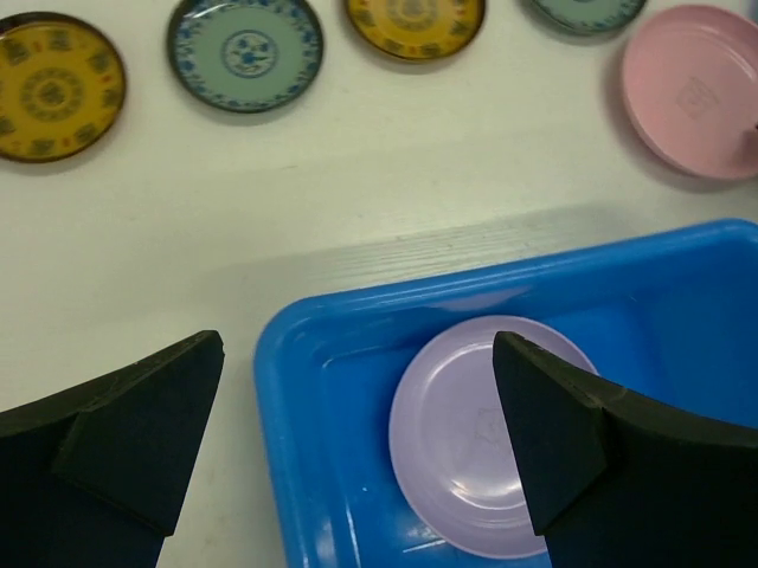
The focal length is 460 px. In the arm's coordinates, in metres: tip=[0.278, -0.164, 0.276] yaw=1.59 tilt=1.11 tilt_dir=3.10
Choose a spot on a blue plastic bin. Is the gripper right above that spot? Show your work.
Blue plastic bin: pixel (659, 308)
Going straight down, the gripper lands at: (346, 373)
Gap right in the image ≈ 0.288 m
Gap up in the image ≈ 0.055 m
Image right, in the arm's axes = (cos(yaw), sin(yaw)) = (cos(1.59), sin(1.59)) = (-0.019, 1.000)
Image up, in the arm's axes = (-sin(yaw), cos(yaw)) = (-1.000, -0.019)
Move = gap right × image right + gap up × image up = 0.288 × (-0.019, 1.000) + 0.055 × (-1.000, -0.019) = (-0.060, 0.287) m
Target = tip + move = (0.278, -0.164) + (-0.060, 0.287) = (0.218, 0.123) m
Distance to move = √((-0.060)² + 0.287²) = 0.293 m
Lined up (within 0.02 m)? 0.293 ≥ 0.02, so no
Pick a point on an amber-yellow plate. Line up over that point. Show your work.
Amber-yellow plate: pixel (415, 30)
Going straight down, the gripper lands at: (346, 373)
Gap right in the image ≈ 0.069 m
Gap up in the image ≈ 0.349 m
Image right, in the arm's axes = (cos(yaw), sin(yaw)) = (cos(1.59), sin(1.59)) = (-0.019, 1.000)
Image up, in the arm's axes = (-sin(yaw), cos(yaw)) = (-1.000, -0.019)
Move = gap right × image right + gap up × image up = 0.069 × (-0.019, 1.000) + 0.349 × (-1.000, -0.019) = (-0.350, 0.062) m
Target = tip + move = (0.278, -0.164) + (-0.350, 0.062) = (-0.072, -0.102) m
Distance to move = √((-0.350)² + 0.062²) = 0.355 m
Lined up already (within 0.02 m)? 0.355 ≥ 0.02, so no
